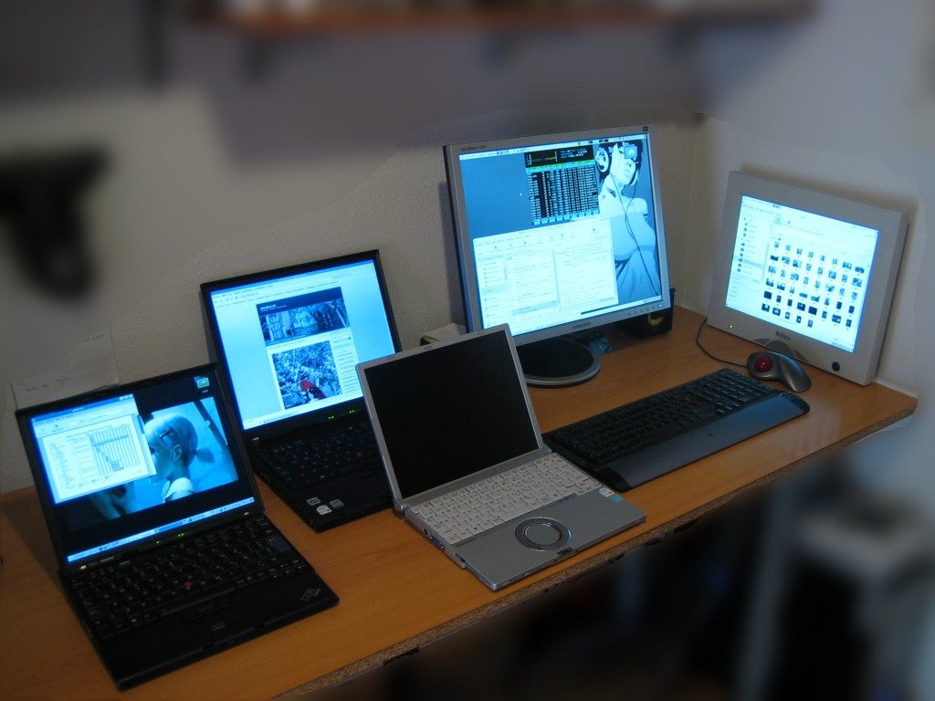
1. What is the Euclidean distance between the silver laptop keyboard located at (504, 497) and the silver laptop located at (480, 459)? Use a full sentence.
The direct distance between the silver laptop keyboard located at (504, 497) and the silver laptop located at (480, 459) works out to 0.07 meters.
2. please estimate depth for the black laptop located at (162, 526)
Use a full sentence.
From the viewpoint of this photo, the black laptop located at (162, 526) is 1.68 meters away.
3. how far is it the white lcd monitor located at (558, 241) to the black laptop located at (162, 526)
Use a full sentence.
The Euclidean distance from the white lcd monitor located at (558, 241) to the black laptop located at (162, 526) measures 0.74 meters.
